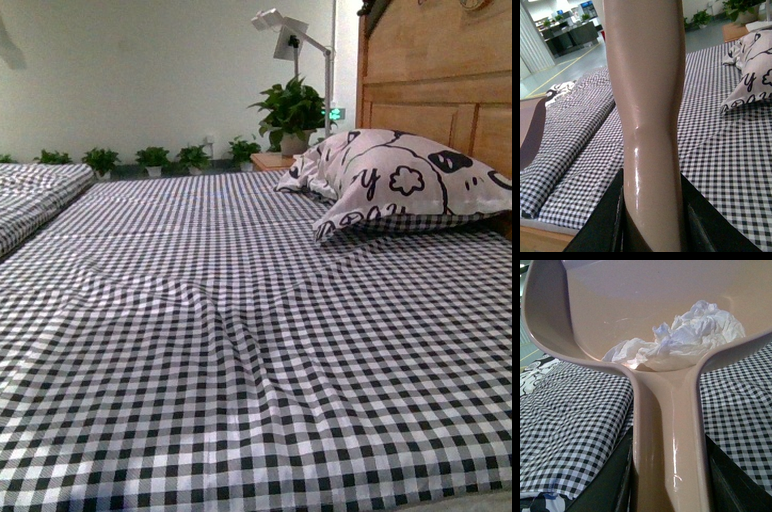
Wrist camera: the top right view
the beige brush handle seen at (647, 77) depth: 0.091 m.
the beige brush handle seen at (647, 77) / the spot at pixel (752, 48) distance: 0.995 m.
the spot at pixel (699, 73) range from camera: 1.309 m.
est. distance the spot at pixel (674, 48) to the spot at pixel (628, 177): 0.058 m.
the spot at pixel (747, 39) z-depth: 1.034 m.
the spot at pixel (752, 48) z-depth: 0.929 m.
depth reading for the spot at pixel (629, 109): 0.090 m.
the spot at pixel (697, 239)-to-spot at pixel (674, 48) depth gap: 0.026 m.
